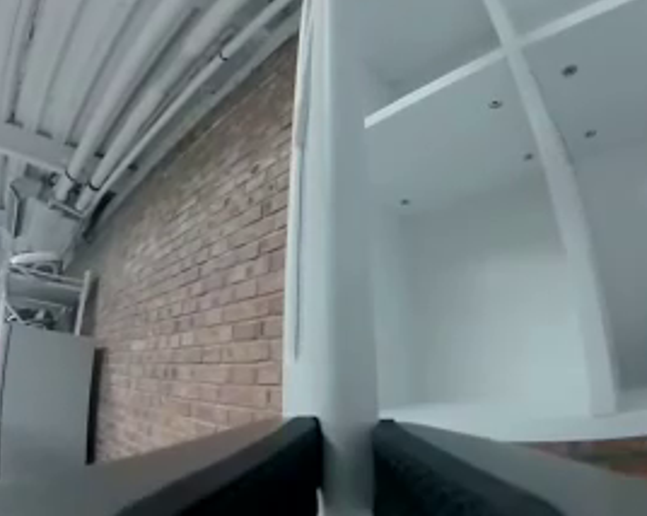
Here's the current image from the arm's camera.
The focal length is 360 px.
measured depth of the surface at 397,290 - 546 mm.
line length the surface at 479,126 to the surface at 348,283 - 354 mm.
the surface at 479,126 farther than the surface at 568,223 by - 160 mm.
